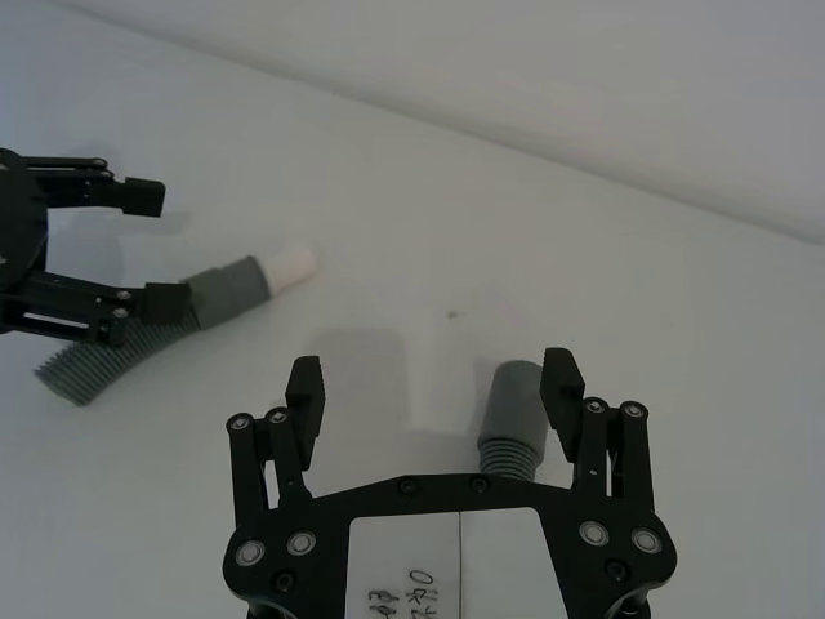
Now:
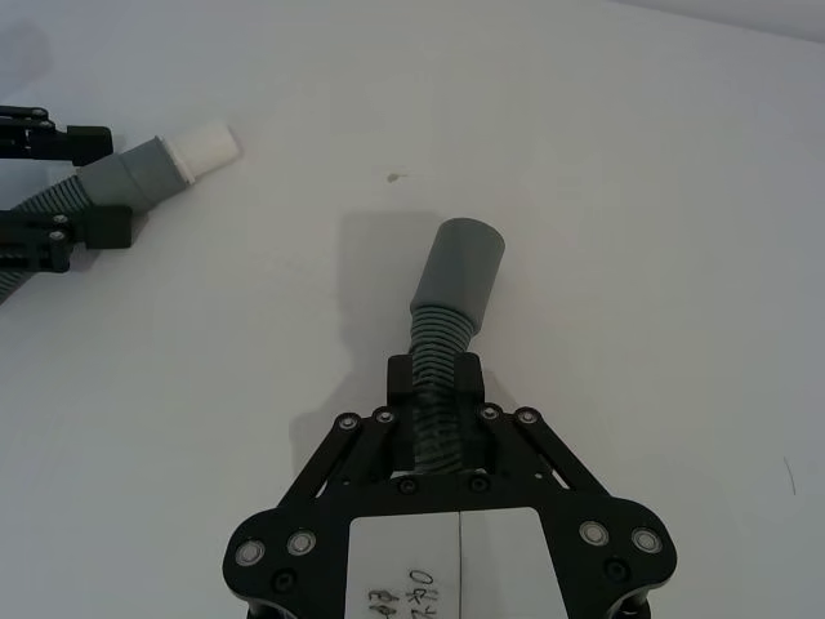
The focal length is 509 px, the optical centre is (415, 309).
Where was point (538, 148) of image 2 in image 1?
[578, 304]
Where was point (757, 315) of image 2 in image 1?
[774, 474]
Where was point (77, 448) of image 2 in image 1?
[135, 540]
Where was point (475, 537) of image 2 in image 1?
moved
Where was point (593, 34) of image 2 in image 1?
[622, 215]
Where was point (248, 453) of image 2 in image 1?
hidden
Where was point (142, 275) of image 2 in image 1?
[218, 375]
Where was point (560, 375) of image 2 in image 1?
hidden
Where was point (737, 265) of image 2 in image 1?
[753, 426]
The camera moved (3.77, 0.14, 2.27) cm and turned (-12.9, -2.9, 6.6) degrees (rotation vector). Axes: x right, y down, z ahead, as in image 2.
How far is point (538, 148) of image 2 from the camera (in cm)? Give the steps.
In image 1: (578, 304)
Lens distortion: small
Without the rotation = (578, 304) rotated by (12.9, 2.9, -6.6) degrees = (604, 165)
Disparity in x = 604 - 538 = 66 px
Pixels from centre = 604 - 415 = 189 px
Depth = (focal length * move right - pixels from centre * move ahead) / disparity = (509 * 3.77 - 189 * 2.27) / 66 = (1918.93 - 429.03) / 66 = 1489.9 / 66 = 22.6 cm
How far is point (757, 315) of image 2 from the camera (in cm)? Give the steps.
In image 1: (774, 474)
Lens distortion: small
Without the rotation = (774, 474) rotated by (12.9, 2.9, -6.6) degrees = (810, 315)
Disparity in x = 810 - 757 = 53 px
Pixels from centre = 810 - 415 = 395 px
Depth = (focal length * move right - pixels from centre * move ahead) / disparity = (509 * 3.77 - 395 * 2.27) / 53 = (1918.93 - 896.65) / 53 = 1022.28 / 53 = 19.3 cm
